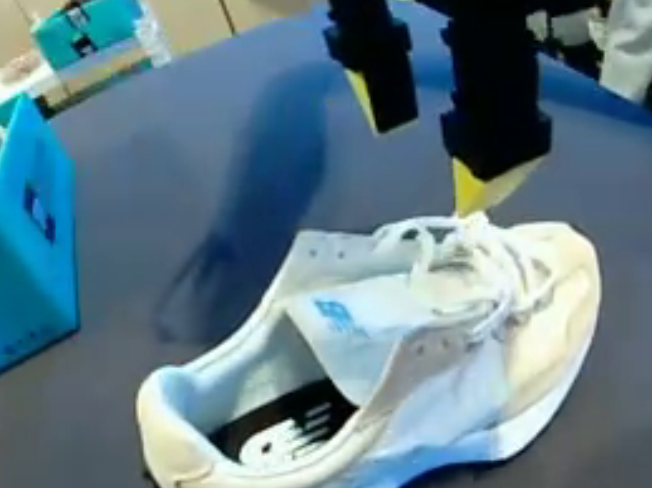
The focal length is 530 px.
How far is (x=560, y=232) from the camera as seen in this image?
30.2cm

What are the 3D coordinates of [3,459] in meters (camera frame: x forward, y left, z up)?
(0.327, 0.246, -0.153)

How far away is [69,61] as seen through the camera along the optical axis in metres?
1.486

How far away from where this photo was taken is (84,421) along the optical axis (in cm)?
34.0

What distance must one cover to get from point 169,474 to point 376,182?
348 mm

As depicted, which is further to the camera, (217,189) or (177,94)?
(177,94)

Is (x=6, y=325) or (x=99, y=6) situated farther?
(x=99, y=6)

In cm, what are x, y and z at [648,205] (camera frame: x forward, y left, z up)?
(40.9, -28.2, 5.3)

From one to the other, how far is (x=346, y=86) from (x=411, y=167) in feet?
0.720

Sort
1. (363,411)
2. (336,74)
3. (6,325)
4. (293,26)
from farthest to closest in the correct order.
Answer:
(293,26) → (336,74) → (6,325) → (363,411)

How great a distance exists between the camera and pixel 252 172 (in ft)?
1.795

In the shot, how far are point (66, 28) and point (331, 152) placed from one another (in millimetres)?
1312

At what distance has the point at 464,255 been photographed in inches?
10.55

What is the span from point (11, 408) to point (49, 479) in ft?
0.308

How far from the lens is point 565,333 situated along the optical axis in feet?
0.857

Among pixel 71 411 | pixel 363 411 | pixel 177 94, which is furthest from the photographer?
pixel 177 94

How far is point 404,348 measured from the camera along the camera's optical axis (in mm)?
206

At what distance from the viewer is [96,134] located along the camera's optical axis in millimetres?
755

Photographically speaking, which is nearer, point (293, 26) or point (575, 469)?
point (575, 469)

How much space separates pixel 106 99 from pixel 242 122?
379mm

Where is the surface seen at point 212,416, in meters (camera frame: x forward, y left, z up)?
(0.253, 0.057, -0.086)

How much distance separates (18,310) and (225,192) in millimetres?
230

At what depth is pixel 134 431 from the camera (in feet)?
1.070
